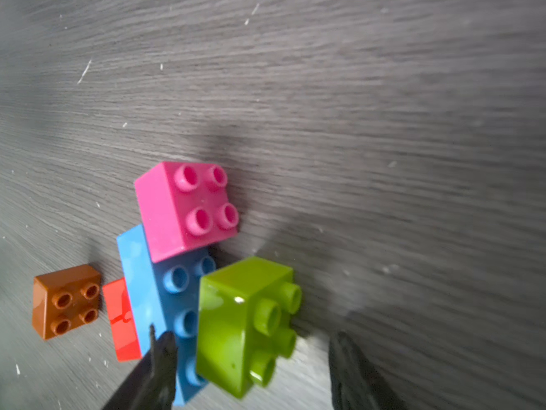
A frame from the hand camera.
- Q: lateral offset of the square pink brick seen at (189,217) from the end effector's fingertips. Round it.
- 3 cm to the left
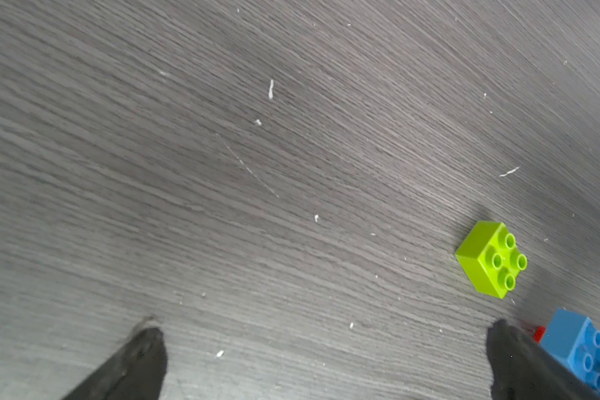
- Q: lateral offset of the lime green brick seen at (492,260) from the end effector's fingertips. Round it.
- 10 cm to the right
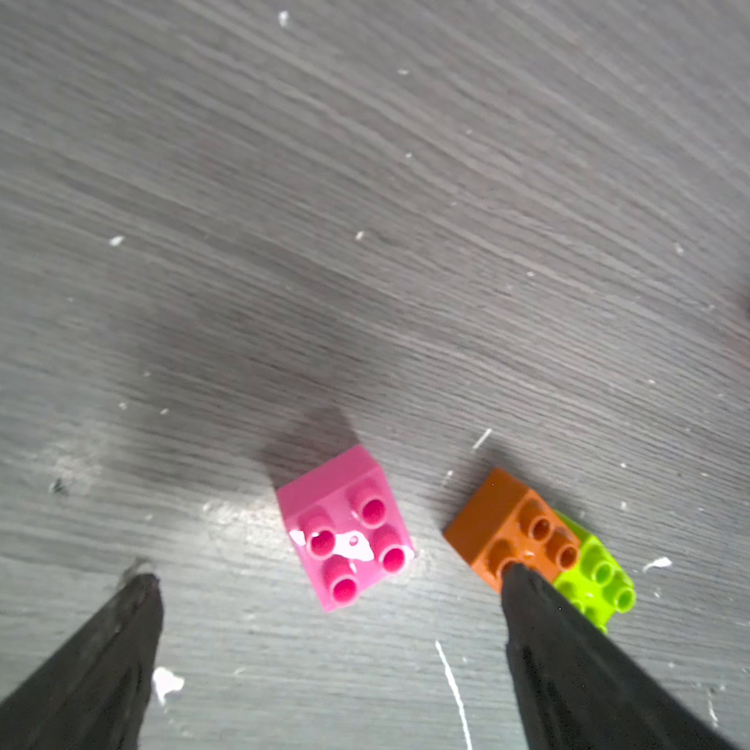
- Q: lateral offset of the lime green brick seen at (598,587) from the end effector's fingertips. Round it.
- 10 cm to the right
